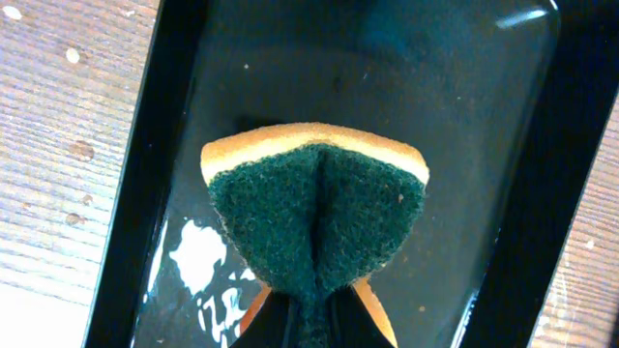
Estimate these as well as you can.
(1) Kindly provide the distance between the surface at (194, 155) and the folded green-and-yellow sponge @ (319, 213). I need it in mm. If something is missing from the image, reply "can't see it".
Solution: 88 mm
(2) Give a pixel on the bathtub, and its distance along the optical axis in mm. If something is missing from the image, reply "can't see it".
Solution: can't see it
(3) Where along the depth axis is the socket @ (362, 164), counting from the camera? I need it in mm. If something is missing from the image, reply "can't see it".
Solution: can't see it
